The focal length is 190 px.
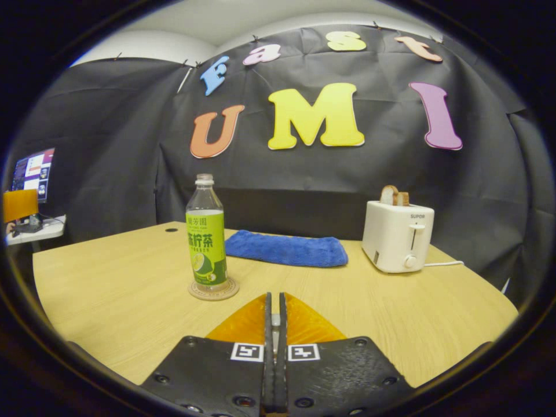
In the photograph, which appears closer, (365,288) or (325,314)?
(325,314)

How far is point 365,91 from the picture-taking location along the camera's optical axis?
499 millimetres

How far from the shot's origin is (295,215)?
645 mm

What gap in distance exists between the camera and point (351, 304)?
0.243 m

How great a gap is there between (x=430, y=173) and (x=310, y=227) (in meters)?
0.474

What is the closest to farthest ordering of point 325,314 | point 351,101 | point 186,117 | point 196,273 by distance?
point 325,314 → point 196,273 → point 351,101 → point 186,117

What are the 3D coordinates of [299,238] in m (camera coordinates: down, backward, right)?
(0.102, -0.549, 0.064)

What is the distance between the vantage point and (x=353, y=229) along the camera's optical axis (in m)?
0.576

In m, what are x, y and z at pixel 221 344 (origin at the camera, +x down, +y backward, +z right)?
(0.073, -0.062, -0.027)

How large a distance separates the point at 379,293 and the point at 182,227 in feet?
2.574

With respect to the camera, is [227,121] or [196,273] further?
[227,121]

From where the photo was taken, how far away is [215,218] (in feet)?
0.847

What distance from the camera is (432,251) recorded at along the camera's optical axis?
0.422 m

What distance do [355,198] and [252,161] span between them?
41.6 centimetres

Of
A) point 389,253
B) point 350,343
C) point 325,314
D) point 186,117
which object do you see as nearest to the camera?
point 350,343

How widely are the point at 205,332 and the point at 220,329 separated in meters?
0.147

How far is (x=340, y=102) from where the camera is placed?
548mm

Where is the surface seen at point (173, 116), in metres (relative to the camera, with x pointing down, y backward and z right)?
(-0.681, -0.906, -0.670)

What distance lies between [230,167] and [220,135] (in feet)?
0.689

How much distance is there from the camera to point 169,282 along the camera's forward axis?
11.30 inches

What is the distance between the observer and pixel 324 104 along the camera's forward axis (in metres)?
0.575

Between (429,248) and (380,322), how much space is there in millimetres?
445

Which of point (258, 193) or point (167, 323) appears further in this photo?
point (258, 193)
